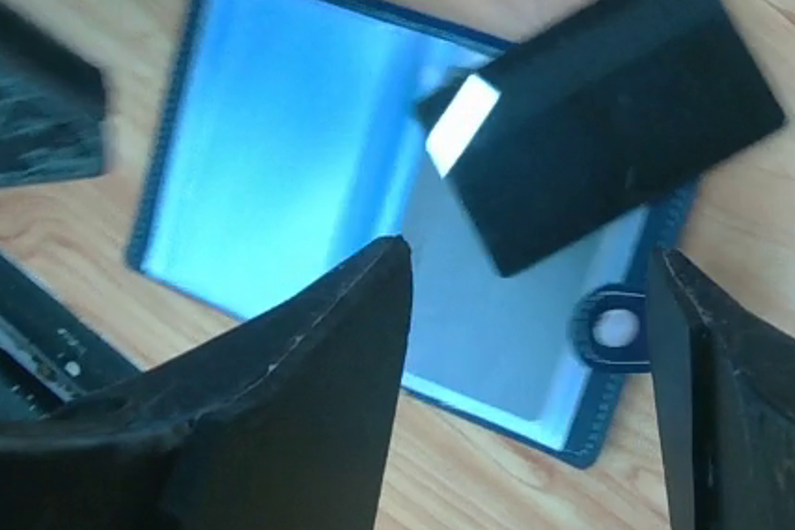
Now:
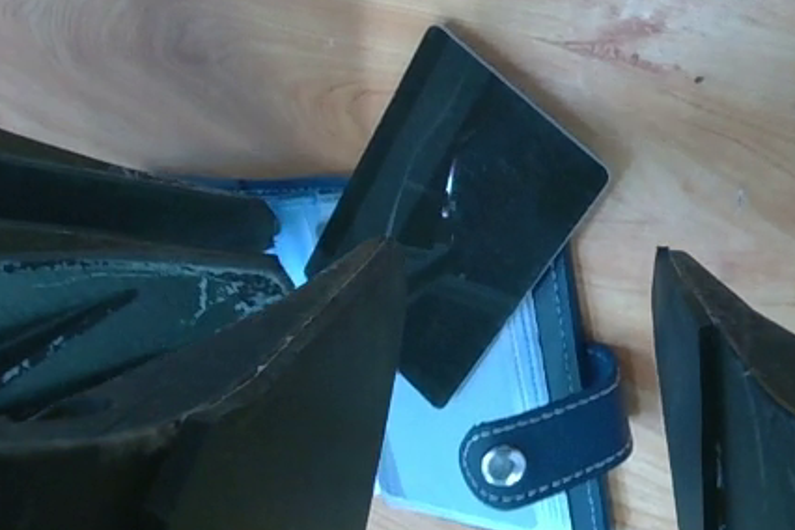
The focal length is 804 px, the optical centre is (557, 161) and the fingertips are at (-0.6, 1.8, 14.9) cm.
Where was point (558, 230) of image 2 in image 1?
[716, 152]
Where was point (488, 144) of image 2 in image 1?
[685, 64]
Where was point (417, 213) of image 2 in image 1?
[575, 97]
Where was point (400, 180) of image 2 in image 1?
[579, 61]
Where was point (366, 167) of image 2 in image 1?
[546, 38]
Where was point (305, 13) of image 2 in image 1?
out of view
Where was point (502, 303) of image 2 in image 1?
[628, 197]
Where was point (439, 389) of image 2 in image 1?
[516, 259]
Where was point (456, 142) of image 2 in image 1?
[654, 52]
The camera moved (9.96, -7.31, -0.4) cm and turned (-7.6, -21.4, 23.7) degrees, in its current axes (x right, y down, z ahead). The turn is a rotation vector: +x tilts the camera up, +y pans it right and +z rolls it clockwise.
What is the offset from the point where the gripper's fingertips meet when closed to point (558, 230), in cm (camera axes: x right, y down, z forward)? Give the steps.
Match in image 1: (716, 152)
Lens distortion: small
Without the rotation = (716, 152) rotated by (7.6, 21.4, -23.7) degrees = (1022, -108)
Disparity in x = 1022 - 558 = 464 px
Pixels from centre = 1022 - 557 = 465 px
Depth = (focal length * move right - pixels from centre * move ahead) / disparity = (804 * 9.96 - 465 * (-0.4)) / 464 = (8007.84 - (-186)) / 464 = 8193.84 / 464 = 17.7 cm
Right of the camera = (x - centre x) * depth / focal length = (558 - 557) * 17.7 / 804 = 0.0 cm
Down from the camera = (y - centre y) * depth / focal length = (230 - 161) * 17.7 / 804 = 1.5 cm
From the fingertips = (right, down, depth) - fingertips = (0.0, 1.5, 17.7) - (-0.6, 1.8, 14.9) = (0.6, -0.3, 2.8) cm
Between the fingers? no
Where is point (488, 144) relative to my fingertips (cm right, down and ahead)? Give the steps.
Match in image 1: (685, 64)
Lens distortion: small
Without the rotation = (685, 64) rotated by (7.6, 21.4, -23.7) degrees = (943, -185)
Disparity in x = 943 - 488 = 455 px
Pixels from centre = 943 - 557 = 386 px
Depth = (focal length * move right - pixels from centre * move ahead) / disparity = (804 * 9.96 - 386 * (-0.4)) / 455 = (8007.84 - (-154.4)) / 455 = 8162.24 / 455 = 17.9 cm
Right of the camera = (x - centre x) * depth / focal length = (488 - 557) * 17.9 / 804 = -1.5 cm
Down from the camera = (y - centre y) * depth / focal length = (144 - 161) * 17.9 / 804 = -0.4 cm
From the fingertips = (right, down, depth) - fingertips = (-1.5, -0.4, 17.9) - (-0.6, 1.8, 14.9) = (-0.9, -2.2, 3.0) cm
Between the fingers? no
